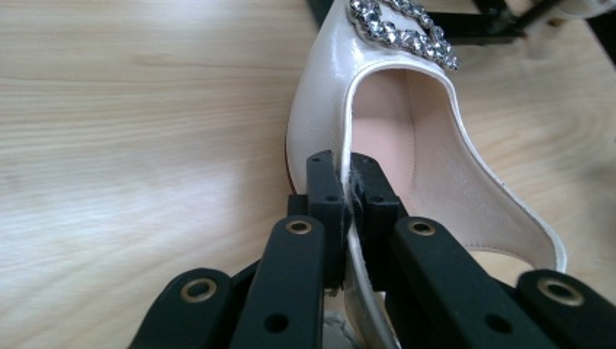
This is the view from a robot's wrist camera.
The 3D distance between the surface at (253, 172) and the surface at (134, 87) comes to 7.4 cm.
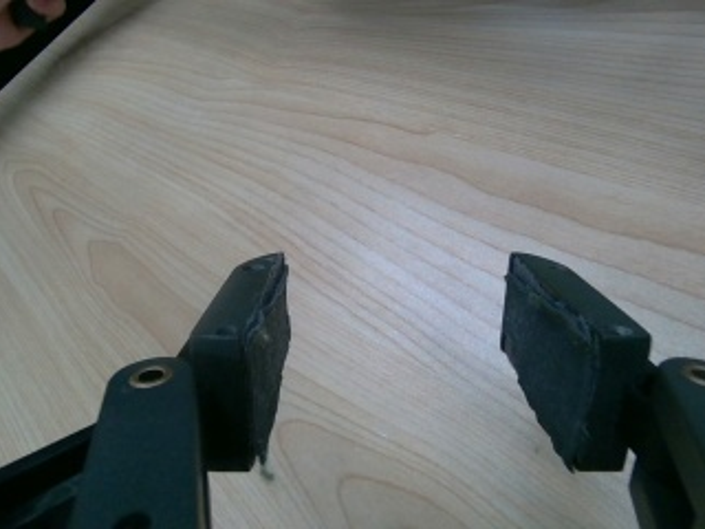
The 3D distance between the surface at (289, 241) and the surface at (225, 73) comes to 15.9 cm.
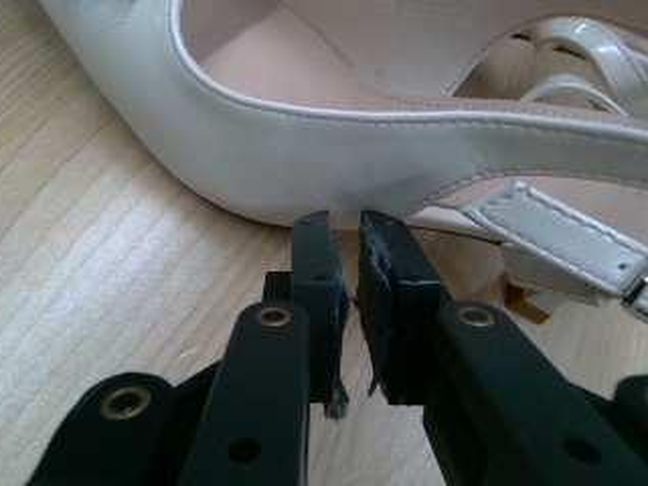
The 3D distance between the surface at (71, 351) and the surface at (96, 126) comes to 6.5 cm.
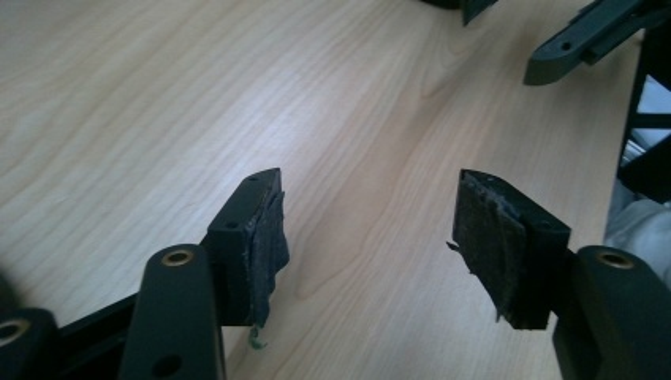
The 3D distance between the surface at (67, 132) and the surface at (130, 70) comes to 3.9 cm.
